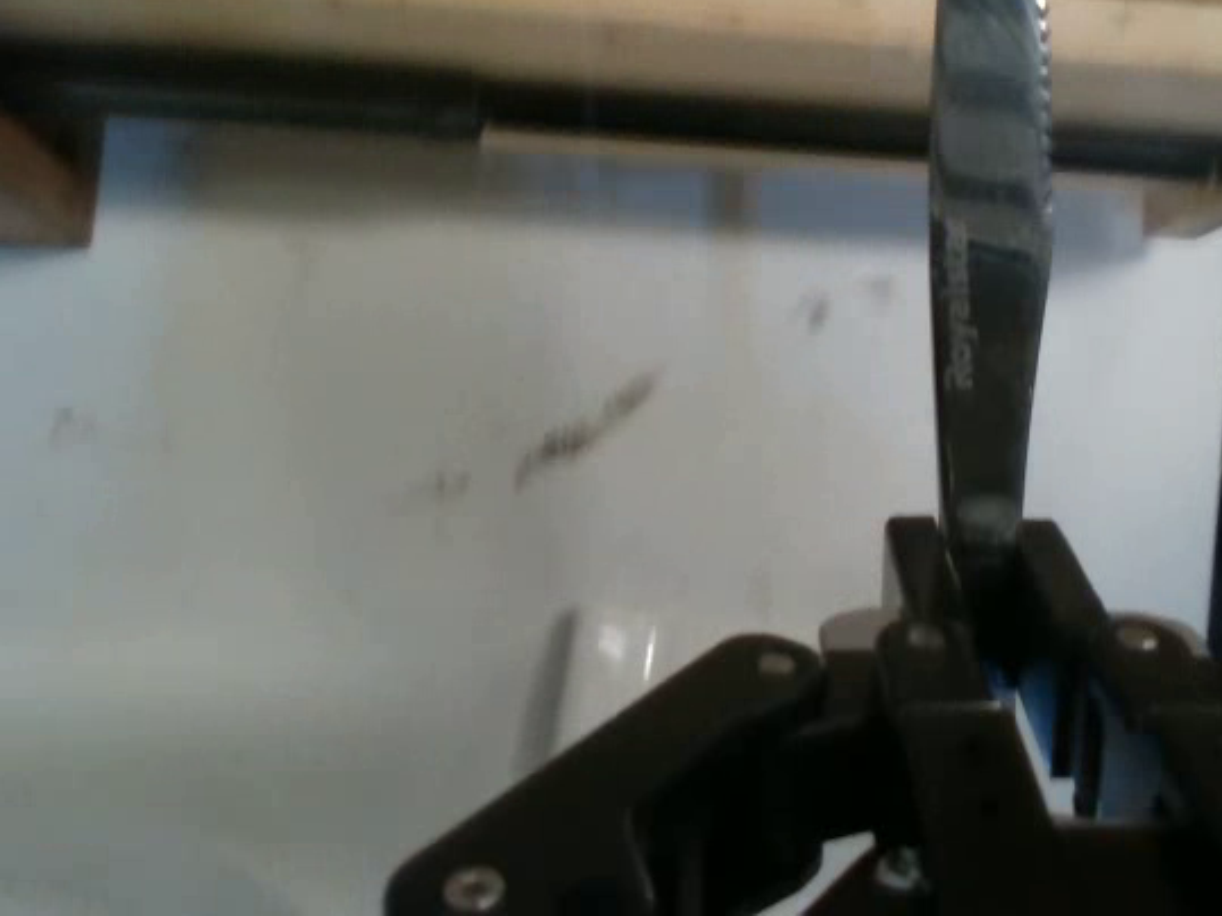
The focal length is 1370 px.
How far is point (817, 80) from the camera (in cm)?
32.1
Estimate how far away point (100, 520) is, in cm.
35.7
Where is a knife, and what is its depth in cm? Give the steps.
Position in the image: (989, 211)
Edges: (930, 221), (1050, 221)
Size in the image = 1050 - 930 = 120 px
Actual size ≈ 1.4 cm
Distance from the camera = focal length × actual size / size in the image = 1370 × 1.4 / 120 = 16.0 cm
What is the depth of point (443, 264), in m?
0.379
